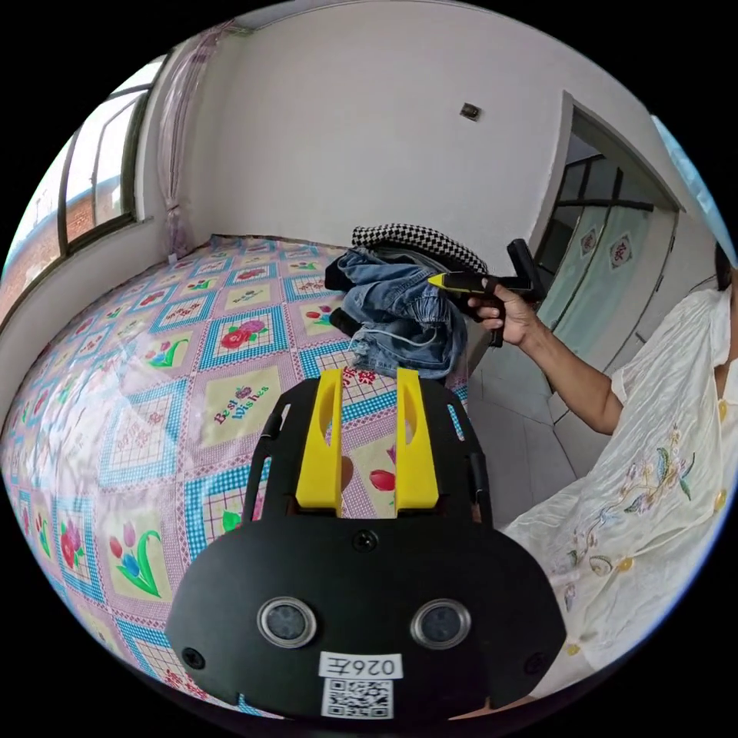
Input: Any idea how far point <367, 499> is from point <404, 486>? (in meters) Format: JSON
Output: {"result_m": 0.295}
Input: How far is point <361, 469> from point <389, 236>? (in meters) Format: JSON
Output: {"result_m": 0.688}
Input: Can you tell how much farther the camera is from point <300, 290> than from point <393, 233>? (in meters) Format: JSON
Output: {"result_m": 0.200}
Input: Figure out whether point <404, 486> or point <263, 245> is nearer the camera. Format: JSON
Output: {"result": "point <404, 486>"}
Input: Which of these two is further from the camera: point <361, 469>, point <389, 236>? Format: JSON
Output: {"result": "point <389, 236>"}
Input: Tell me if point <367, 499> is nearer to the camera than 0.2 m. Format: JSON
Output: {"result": false}
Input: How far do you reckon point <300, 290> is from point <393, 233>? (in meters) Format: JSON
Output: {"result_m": 0.433}
